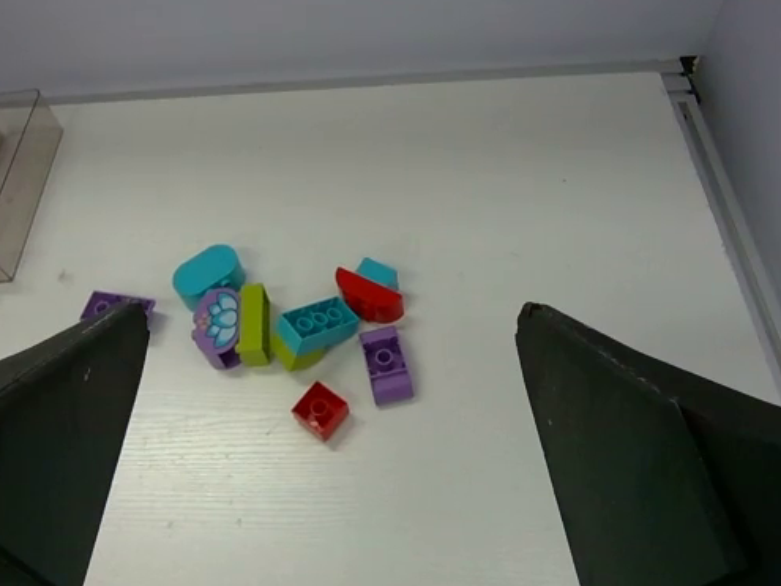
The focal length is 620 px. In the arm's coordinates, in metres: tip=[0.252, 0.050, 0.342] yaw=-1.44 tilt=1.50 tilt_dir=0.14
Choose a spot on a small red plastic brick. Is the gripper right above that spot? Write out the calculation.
Small red plastic brick: pixel (321, 409)
Going straight down, the gripper lands at: (398, 560)
Gap right in the image ≈ -0.054 m
Gap up in the image ≈ 0.106 m
Image right, in the arm's axes = (cos(yaw), sin(yaw)) = (cos(-1.44), sin(-1.44)) = (0.130, -0.991)
Image up, in the arm's axes = (-sin(yaw), cos(yaw)) = (0.991, 0.130)
Move = gap right * image right + gap up * image up = -0.054 * (0.130, -0.991) + 0.106 * (0.991, 0.130) = (0.098, 0.067) m
Goal = tip + move = (0.252, 0.050) + (0.098, 0.067) = (0.350, 0.117) m
Distance to move = sqrt(0.098^2 + 0.067^2) = 0.119 m
Lined up (within 0.02 m)? 0.119 >= 0.02, so no
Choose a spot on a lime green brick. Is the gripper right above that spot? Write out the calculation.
Lime green brick: pixel (254, 323)
Going straight down, the gripper lands at: (398, 560)
Gap right in the image ≈ -0.106 m
Gap up in the image ≈ 0.175 m
Image right, in the arm's axes = (cos(yaw), sin(yaw)) = (cos(-1.44), sin(-1.44)) = (0.130, -0.991)
Image up, in the arm's axes = (-sin(yaw), cos(yaw)) = (0.991, 0.130)
Move = gap right * image right + gap up * image up = -0.106 * (0.130, -0.991) + 0.175 * (0.991, 0.130) = (0.160, 0.128) m
Goal = tip + move = (0.252, 0.050) + (0.160, 0.128) = (0.412, 0.178) m
Distance to move = sqrt(0.160^2 + 0.128^2) = 0.205 m
Lined up (within 0.02 m)? 0.205 >= 0.02, so no
